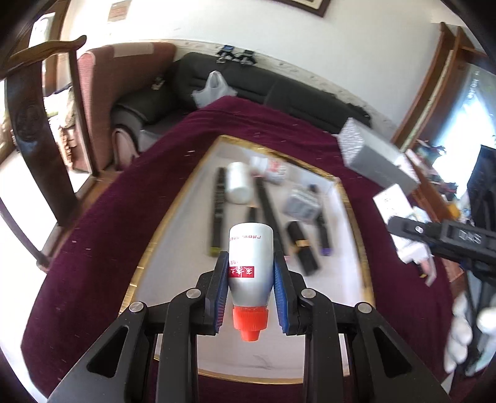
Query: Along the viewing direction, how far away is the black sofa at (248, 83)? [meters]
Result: 1.193
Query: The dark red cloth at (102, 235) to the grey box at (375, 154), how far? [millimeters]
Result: 600
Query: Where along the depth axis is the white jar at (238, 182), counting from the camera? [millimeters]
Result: 233
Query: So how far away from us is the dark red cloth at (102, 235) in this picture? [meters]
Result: 0.152
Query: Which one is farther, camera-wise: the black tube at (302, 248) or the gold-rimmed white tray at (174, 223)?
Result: black tube
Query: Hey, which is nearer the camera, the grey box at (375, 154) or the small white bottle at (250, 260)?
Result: small white bottle
